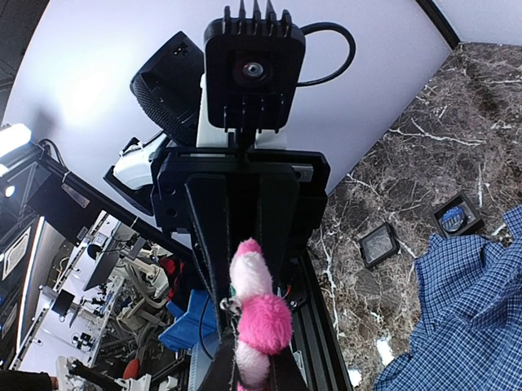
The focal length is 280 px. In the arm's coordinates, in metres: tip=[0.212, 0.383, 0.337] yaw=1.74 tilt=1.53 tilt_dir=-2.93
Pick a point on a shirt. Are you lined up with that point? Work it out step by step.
Shirt: pixel (466, 337)
Going straight down, the gripper lands: below the image
Gap right in the image ~ 0.046 m
Gap up in the image ~ 0.049 m
Image right, in the arm's axes = (cos(yaw), sin(yaw)) = (cos(1.74), sin(1.74)) = (-0.168, 0.986)
Image up, in the arm's axes = (-sin(yaw), cos(yaw)) = (-0.986, -0.168)
Move = gap right * image right + gap up * image up = 0.046 * (-0.168, 0.986) + 0.049 * (-0.986, -0.168) = (-0.056, 0.037) m
Target = tip + move = (0.212, 0.383) + (-0.056, 0.037) = (0.156, 0.420) m
Length of the move = sqrt((-0.056)**2 + 0.037**2) = 0.067 m
Lined up (within 0.02 m)? 0.067 >= 0.02, so no
